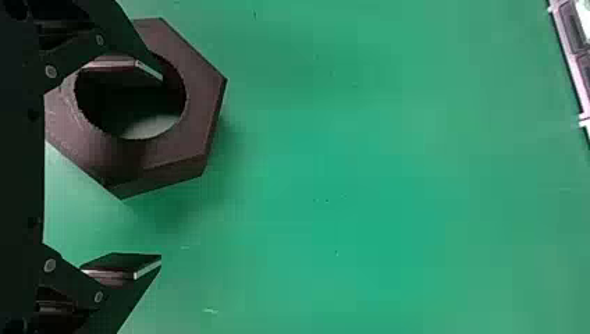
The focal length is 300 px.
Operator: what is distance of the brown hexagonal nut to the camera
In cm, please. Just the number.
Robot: 16.1
